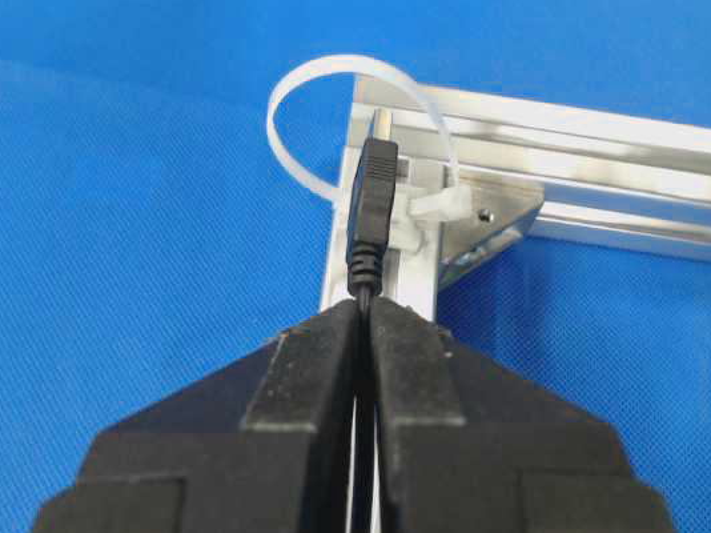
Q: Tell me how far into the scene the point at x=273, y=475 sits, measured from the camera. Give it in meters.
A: 0.082 m.
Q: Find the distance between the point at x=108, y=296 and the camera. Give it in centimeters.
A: 24.1 cm.
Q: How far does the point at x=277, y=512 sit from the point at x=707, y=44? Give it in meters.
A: 0.289 m.
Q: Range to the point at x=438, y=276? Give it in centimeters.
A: 23.3 cm.
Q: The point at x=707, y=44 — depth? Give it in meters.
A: 0.313 m.
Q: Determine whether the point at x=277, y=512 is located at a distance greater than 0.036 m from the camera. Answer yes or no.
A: Yes.
